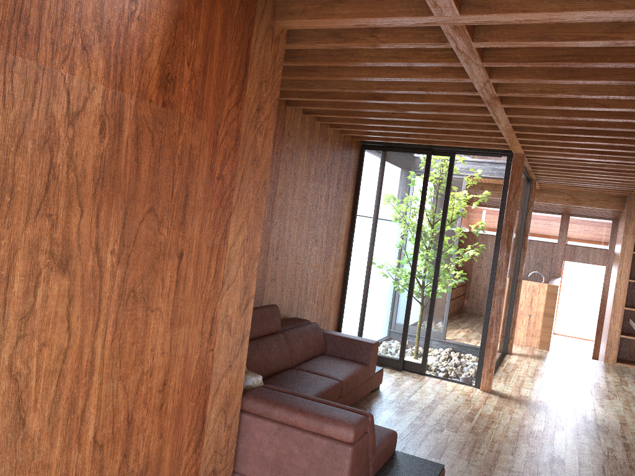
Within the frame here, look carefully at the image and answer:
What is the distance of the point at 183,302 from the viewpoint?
6.92 feet

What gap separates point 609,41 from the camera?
2169 millimetres

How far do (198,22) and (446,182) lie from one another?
13.0 ft

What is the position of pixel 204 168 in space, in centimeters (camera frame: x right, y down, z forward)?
(-47, -28, 212)

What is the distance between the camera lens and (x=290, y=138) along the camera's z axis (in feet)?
14.6

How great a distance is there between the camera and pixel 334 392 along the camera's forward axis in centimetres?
385

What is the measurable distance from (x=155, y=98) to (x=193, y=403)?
4.01 ft

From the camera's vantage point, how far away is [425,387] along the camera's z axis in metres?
5.16

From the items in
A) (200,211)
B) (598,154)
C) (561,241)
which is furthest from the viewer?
(561,241)

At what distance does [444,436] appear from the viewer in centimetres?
399

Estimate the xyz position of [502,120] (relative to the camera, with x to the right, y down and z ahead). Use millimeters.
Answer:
(1230, -843, 3842)

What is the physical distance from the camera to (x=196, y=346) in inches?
87.6

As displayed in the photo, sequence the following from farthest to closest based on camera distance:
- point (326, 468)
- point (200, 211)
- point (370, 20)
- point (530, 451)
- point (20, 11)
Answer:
point (530, 451) → point (326, 468) → point (370, 20) → point (200, 211) → point (20, 11)

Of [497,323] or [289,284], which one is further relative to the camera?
[497,323]

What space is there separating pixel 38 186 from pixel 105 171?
233mm

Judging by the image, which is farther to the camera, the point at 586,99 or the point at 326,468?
the point at 586,99

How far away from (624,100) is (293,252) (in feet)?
8.90

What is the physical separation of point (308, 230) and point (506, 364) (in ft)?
10.6

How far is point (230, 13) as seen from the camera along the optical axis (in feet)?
7.01

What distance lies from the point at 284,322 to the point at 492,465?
1.89m

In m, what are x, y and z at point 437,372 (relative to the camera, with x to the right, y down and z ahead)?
(1.26, 1.50, 6.25)

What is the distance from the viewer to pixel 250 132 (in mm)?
2375

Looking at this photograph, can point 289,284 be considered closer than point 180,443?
No
